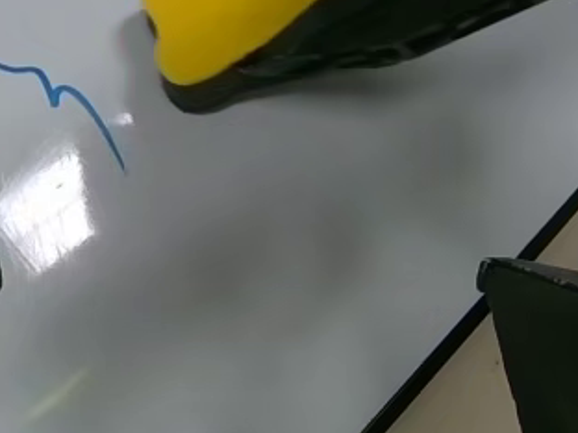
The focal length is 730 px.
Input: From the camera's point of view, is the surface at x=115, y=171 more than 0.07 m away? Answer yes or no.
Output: yes
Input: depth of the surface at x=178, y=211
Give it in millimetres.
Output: 179 mm
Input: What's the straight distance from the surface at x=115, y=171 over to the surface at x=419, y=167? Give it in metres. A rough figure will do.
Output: 0.09 m
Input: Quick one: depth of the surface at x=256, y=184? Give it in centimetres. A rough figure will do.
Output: 19 cm
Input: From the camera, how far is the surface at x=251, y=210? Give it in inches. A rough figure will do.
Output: 7 in
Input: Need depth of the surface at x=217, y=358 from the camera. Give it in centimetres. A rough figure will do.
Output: 17 cm
